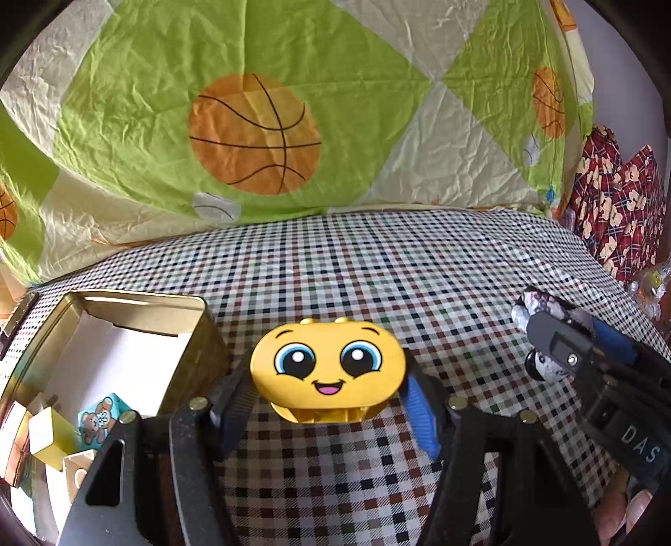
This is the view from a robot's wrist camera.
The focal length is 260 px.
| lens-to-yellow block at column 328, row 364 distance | 10 centimeters |
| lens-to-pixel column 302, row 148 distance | 27 centimeters |
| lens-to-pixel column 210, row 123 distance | 22 centimeters |
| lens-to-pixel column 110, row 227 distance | 27 centimeters |
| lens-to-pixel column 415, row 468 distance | 11 centimeters |
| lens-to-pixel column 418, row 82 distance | 24 centimeters |
